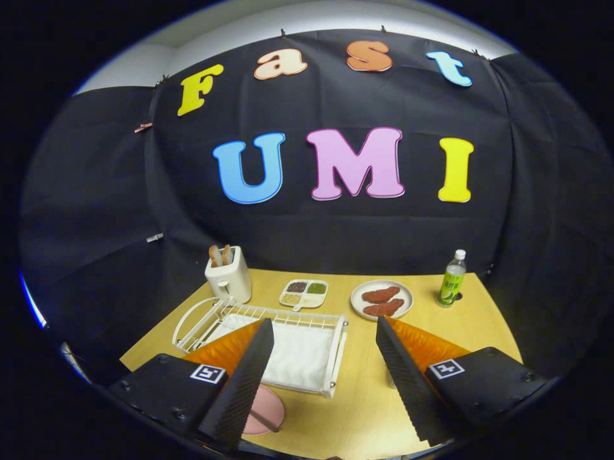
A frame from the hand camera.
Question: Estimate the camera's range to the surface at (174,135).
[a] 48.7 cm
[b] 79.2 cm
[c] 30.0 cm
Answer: b

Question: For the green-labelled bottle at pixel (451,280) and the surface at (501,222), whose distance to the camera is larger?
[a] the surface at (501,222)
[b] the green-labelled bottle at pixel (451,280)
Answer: a

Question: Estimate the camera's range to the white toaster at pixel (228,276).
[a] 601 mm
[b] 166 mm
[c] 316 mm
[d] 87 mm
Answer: a

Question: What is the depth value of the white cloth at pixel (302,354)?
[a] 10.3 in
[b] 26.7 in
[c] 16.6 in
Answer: c

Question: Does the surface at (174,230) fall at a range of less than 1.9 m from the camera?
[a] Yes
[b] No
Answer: a

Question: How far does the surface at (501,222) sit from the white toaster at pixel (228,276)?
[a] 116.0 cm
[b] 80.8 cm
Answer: a

